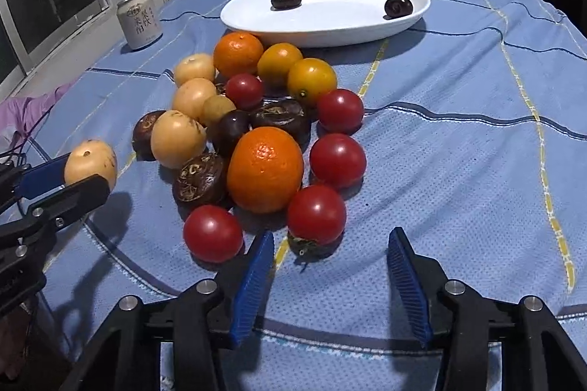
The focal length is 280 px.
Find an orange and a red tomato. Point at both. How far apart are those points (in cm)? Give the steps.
Orange: at (266, 162), depth ≈ 12.6 cm
Red tomato: at (211, 231), depth ≈ 12.1 cm
Difference across the image ≈ 4.2 cm
Depth difference = 12.6 - 12.1 = 0.5 cm
Straight-line distance = sqrt(difference across the image^2 + depth difference^2) = sqrt(4.2^2 + 0.5^2) = 4.2 cm
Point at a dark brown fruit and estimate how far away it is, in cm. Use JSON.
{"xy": [143, 128], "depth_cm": 18.0}
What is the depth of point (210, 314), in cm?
6.1
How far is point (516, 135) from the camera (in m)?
0.175
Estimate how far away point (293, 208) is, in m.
0.127
